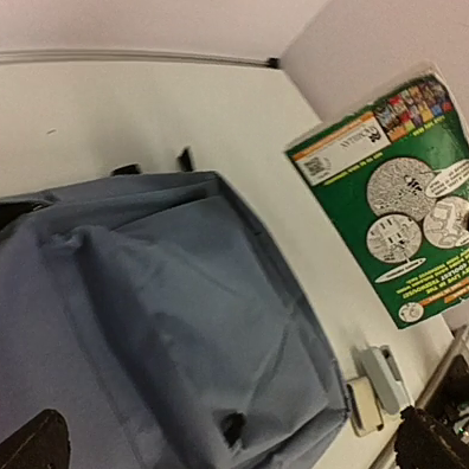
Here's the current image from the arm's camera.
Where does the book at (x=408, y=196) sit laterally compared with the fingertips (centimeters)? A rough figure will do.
Roughly 13 cm right.
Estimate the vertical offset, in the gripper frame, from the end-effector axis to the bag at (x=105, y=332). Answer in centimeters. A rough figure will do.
Move 10 cm down.
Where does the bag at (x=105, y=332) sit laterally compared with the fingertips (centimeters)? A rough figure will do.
Roughly 10 cm left.
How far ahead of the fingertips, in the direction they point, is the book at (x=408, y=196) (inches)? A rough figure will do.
About 8 in.
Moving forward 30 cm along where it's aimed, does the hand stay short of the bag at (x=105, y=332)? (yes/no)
no
